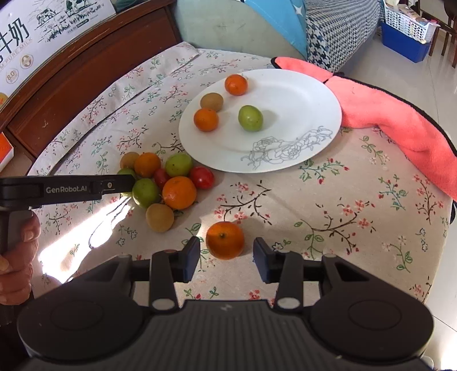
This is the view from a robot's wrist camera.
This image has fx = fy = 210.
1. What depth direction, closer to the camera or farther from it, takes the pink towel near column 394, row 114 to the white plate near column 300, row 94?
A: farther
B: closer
A
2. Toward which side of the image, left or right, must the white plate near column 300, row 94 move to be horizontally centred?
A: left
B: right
A
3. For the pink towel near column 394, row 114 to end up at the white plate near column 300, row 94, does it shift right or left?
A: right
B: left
B
